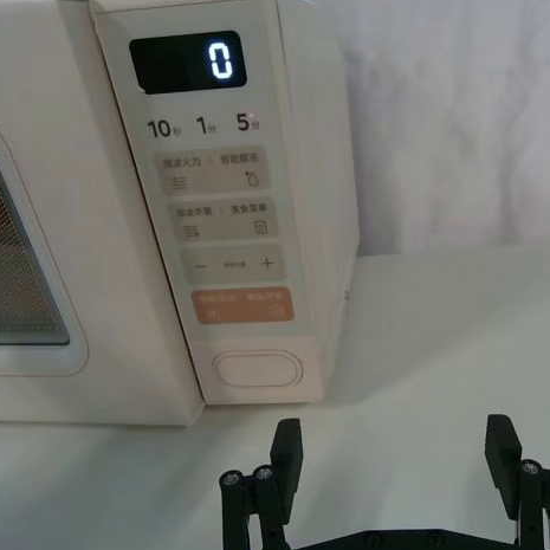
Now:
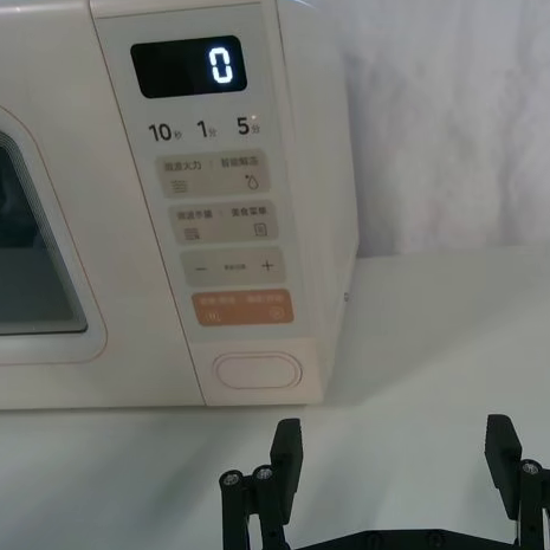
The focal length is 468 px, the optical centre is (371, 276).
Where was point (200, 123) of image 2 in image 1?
[199, 119]
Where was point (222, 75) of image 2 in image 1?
[222, 70]
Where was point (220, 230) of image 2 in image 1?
[220, 227]
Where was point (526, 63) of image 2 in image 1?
[528, 60]
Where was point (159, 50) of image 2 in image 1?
[157, 45]
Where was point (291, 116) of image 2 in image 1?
[291, 113]
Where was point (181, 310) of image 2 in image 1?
[180, 308]
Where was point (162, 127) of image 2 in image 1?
[161, 123]
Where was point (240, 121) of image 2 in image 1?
[240, 117]
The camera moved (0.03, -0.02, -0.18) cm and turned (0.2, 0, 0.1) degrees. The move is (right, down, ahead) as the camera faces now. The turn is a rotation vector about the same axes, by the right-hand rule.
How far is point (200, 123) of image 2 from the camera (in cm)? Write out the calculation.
Match in image 1: (199, 119)
Lens distortion: small
Corrected for the turn = (199, 119) rotated by (-0.2, 0, -0.1) degrees = (199, 121)
Disparity in y = 121 - 123 = -2 px, too small to triangulate
Estimated depth: about 22.6 cm
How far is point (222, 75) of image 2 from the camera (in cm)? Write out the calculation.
Match in image 1: (222, 70)
Lens distortion: small
Corrected for the turn = (222, 70) rotated by (-0.2, 0, -0.1) degrees = (222, 72)
Disparity in y = 72 - 75 = -3 px, too small to triangulate
Estimated depth: about 21.6 cm
